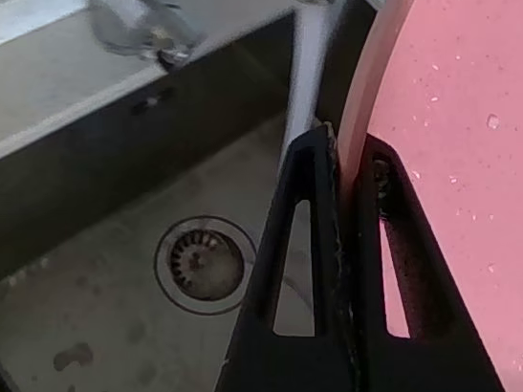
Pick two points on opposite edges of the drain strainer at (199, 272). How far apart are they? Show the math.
Real size ≈ 11.4 cm
Endpoints: (187, 309), (218, 217)
Apparent size = √((218 − 187)² + (309 − 217)²) = 97 px
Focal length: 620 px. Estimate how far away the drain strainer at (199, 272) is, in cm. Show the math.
Distance from the camera = focal length × real size / apparent size = 620 × 11.4 / 97 = 72.9 cm
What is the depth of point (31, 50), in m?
0.544
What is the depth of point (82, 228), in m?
0.684
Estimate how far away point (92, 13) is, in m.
0.555
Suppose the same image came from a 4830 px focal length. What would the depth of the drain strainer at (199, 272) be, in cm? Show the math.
Distance from the camera = focal length × real size / apparent size = 4830 × 11.4 / 97 = 567.6 cm
